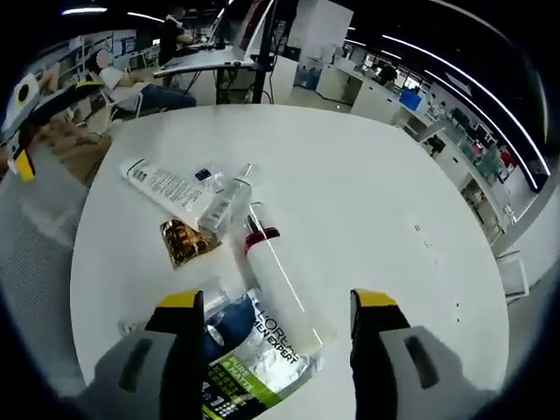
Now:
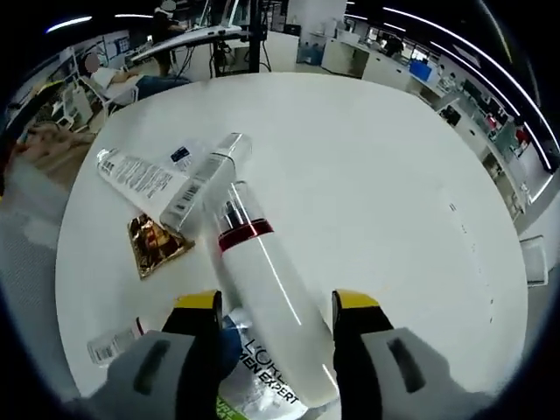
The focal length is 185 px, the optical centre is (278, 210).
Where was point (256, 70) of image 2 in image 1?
[259, 98]
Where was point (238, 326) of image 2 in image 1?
[253, 301]
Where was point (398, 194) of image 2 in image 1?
[369, 217]
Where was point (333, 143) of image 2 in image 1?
[322, 176]
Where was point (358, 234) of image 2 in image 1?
[336, 243]
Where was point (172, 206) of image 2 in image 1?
[210, 215]
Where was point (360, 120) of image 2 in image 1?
[345, 155]
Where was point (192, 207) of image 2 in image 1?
[223, 217]
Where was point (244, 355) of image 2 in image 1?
[257, 322]
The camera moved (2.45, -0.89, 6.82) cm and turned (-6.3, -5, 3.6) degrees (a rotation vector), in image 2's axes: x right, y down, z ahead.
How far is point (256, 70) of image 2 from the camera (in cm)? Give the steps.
Match in image 1: (259, 98)
Lens distortion: too large to triangulate
Depth ~ 48.5 cm
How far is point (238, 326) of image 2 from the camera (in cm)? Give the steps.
Match in image 1: (253, 301)
Lens distortion: too large to triangulate
Depth ~ 11.3 cm
